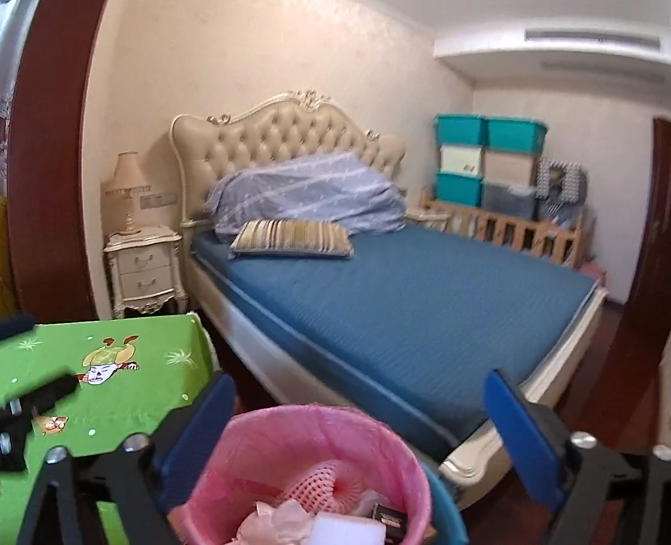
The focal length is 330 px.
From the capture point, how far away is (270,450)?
34.0cm

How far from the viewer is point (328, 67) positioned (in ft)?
7.716

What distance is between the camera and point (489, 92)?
3.396 m

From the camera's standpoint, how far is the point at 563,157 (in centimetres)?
283.6

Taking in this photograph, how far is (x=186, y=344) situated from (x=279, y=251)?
94.0 centimetres

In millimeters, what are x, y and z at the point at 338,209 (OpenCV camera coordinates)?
(14, -381, 1953)

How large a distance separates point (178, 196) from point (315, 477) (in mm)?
2081

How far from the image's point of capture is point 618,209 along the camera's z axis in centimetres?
240.8

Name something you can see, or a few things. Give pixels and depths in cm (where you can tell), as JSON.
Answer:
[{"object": "green cartoon-print table", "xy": [113, 382], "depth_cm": 37.9}, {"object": "pink foam net", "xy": [324, 482]}, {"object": "small dark box", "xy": [391, 519]}, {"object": "blue sheet", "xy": [404, 308], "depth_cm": 98.4}, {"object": "white foam block", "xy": [346, 541], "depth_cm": 18.8}, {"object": "cream nightstand", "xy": [145, 271], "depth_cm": 162.0}]

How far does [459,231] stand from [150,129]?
2.928 metres

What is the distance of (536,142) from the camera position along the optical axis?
7.928 ft

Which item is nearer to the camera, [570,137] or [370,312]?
[370,312]

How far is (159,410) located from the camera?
344 mm

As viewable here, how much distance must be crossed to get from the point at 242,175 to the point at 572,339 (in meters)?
1.797

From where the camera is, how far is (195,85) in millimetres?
1805

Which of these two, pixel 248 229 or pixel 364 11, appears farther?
pixel 364 11

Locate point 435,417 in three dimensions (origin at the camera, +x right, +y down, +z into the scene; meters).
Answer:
(0.199, 0.291, 0.587)

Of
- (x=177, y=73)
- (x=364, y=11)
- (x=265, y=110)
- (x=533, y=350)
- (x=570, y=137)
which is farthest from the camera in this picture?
(x=570, y=137)
